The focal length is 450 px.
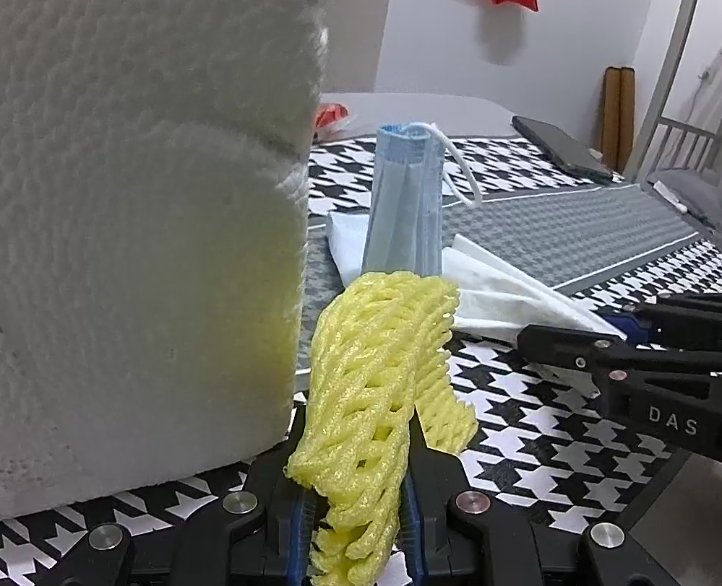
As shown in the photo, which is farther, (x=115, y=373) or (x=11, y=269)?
(x=115, y=373)

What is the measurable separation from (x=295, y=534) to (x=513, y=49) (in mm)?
1851

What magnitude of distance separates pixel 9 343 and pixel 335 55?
1.709 meters

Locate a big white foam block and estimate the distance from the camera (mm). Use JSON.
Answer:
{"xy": [39, 204], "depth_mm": 62}

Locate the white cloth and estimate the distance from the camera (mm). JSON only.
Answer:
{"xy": [503, 298], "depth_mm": 219}

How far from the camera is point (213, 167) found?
78 mm

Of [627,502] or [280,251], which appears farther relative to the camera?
[627,502]

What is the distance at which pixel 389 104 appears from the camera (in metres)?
0.523

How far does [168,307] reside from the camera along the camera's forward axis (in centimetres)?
9.2

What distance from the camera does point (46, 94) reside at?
5.2 centimetres

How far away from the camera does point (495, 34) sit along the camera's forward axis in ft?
4.643

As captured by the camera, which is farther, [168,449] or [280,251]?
[168,449]

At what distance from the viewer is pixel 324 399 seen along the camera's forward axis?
0.094 m

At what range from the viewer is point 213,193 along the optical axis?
8.1cm

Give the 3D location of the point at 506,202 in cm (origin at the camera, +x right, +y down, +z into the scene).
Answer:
(12.2, -7.6, 35.4)

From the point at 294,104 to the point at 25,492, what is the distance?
0.140 meters

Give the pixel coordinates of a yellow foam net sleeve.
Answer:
(376, 392)

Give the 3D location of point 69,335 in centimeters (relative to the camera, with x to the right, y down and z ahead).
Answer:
(-6.3, 0.9, 8.1)

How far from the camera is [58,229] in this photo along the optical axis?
0.067 meters

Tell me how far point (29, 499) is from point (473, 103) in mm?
675
